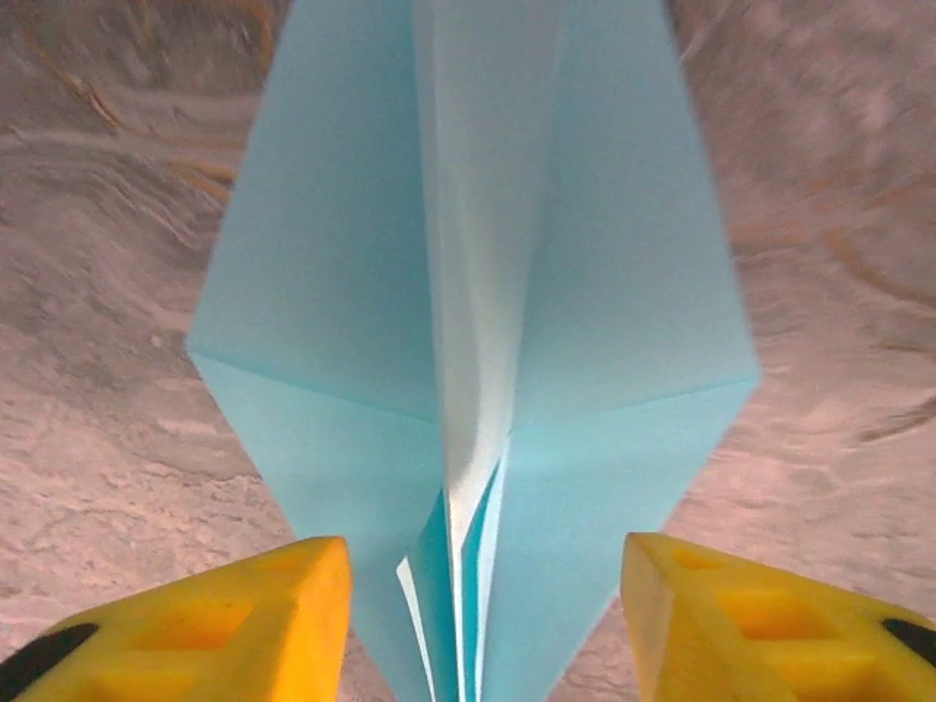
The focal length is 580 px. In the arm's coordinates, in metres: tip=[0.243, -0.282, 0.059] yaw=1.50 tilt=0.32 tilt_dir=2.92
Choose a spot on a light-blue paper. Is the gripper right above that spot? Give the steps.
Light-blue paper: pixel (470, 342)
Where the gripper would land: (475, 489)
Offset right in the picture ≈ -0.001 m
Offset up in the picture ≈ 0.033 m
Picture right, in the arm's axes = (cos(yaw), sin(yaw)) = (cos(1.50), sin(1.50)) = (0.071, 0.997)
Picture up, in the arm's axes = (-sin(yaw), cos(yaw)) = (-0.997, 0.071)
Move = offset right · picture right + offset up · picture up = -0.001 · (0.071, 0.997) + 0.033 · (-0.997, 0.071) = (-0.033, 0.001) m
Target = tip + move = (0.243, -0.282) + (-0.033, 0.001) = (0.210, -0.281) m
Length of the move = √((-0.033)² + 0.001²) = 0.033 m
Lined up (within 0.02 m)? 0.033 ≥ 0.02, so no
